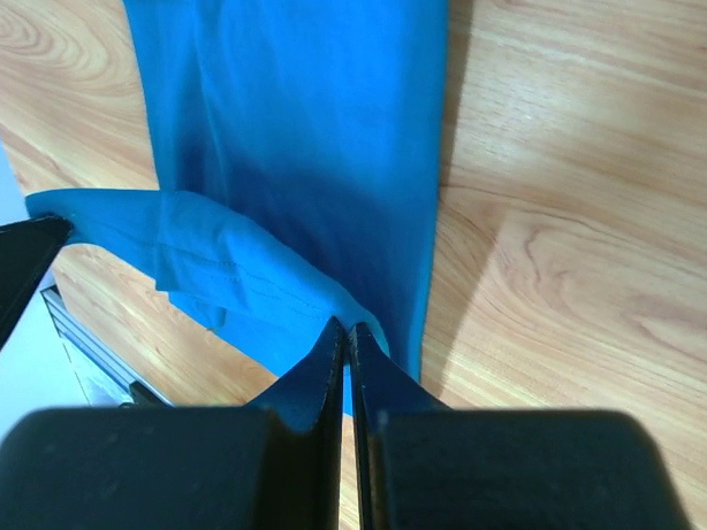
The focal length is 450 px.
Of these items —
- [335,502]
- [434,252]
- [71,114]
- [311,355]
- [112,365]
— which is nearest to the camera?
[335,502]

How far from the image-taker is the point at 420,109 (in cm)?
15.7

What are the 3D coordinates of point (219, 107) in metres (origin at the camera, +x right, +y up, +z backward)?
(-0.064, 0.075, -0.211)

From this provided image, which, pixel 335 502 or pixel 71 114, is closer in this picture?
pixel 335 502

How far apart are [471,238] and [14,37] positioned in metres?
0.370

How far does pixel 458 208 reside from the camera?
6.90 inches

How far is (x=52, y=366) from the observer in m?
0.683

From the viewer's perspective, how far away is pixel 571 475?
30 mm

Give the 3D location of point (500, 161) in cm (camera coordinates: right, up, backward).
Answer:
(5.2, 3.7, -15.6)

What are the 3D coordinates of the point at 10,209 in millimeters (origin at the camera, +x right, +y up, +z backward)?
(-408, 66, -523)

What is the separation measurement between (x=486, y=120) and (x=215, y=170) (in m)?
0.146

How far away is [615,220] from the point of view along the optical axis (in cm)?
14.3

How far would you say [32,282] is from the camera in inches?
8.64

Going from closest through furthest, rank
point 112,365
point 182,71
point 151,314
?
point 182,71 → point 151,314 → point 112,365

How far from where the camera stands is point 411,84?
6.04 inches

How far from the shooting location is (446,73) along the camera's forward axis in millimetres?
153

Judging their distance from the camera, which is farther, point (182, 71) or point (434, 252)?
point (182, 71)

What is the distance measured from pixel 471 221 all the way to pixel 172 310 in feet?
0.982

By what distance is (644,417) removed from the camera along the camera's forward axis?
17.0cm

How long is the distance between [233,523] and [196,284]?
0.181 meters

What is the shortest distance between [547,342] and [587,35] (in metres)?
0.112

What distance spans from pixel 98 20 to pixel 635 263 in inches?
11.90

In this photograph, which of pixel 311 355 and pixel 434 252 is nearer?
pixel 311 355
